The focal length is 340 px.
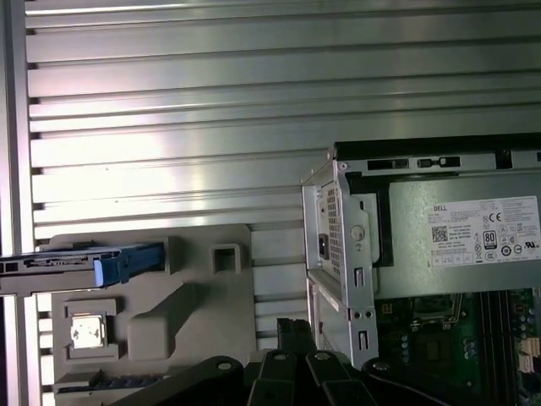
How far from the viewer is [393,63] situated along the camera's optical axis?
15.24 inches

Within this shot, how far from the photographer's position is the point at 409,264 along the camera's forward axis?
21.8 cm

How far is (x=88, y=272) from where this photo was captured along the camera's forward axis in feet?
0.701

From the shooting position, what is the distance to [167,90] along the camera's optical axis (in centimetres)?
37.8

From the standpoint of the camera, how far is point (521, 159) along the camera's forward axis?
21.4cm

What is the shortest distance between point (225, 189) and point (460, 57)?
0.317 metres

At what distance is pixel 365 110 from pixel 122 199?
29.4 cm

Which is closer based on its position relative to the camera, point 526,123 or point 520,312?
point 520,312

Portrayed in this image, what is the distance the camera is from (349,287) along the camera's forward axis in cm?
20.2

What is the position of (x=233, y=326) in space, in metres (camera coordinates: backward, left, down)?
(-0.364, 0.040, 0.129)

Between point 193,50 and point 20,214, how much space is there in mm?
268

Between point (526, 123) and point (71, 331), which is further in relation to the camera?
point (526, 123)

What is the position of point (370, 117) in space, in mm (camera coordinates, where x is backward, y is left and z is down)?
(-384, -115, -103)

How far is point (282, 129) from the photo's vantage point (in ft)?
1.247

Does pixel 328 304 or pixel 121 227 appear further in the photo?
pixel 121 227

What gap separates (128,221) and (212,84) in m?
0.181

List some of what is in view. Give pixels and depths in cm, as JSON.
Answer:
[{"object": "grey holder", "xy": [190, 331], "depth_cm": 36.1}, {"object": "open computer case", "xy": [355, 255], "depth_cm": 20.3}]

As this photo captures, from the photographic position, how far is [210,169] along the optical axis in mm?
376
